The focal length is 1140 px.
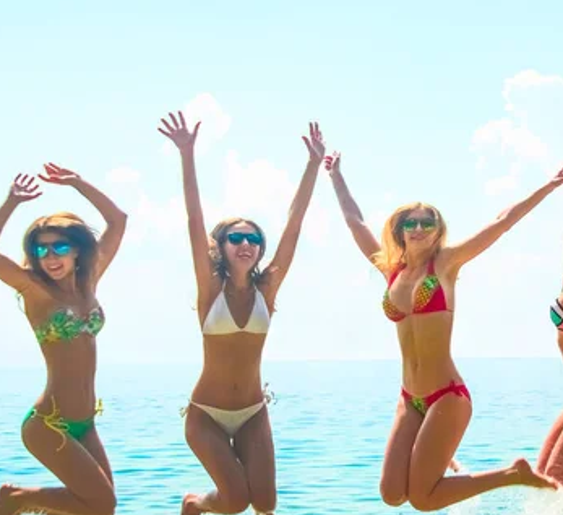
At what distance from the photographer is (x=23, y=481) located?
17129 millimetres

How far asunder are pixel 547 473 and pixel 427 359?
5.93 feet

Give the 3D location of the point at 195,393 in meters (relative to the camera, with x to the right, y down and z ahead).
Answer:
(-0.69, 1.09, 9.08)

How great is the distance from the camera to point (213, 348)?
29.2 feet

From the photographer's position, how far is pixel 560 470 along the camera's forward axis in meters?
9.64

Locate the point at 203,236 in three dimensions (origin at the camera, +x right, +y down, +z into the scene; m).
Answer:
(-0.60, -0.16, 8.78)

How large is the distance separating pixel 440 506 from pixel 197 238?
280 cm

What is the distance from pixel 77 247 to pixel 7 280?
572 millimetres

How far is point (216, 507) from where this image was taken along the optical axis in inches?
348

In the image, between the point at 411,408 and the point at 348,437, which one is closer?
the point at 411,408

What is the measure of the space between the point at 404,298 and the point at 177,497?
6.81 metres

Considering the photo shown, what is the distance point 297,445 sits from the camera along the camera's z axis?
71.2ft

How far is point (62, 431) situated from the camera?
27.8ft

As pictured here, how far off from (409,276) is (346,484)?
24.1 feet

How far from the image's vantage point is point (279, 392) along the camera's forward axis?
5258cm

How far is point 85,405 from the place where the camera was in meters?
8.61

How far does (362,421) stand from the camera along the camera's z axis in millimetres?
28931

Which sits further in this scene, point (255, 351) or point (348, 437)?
point (348, 437)

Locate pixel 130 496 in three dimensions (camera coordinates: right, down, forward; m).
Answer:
(-1.97, 3.11, 14.81)

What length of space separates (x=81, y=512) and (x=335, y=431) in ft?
57.2

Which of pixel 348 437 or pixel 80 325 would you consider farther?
pixel 348 437
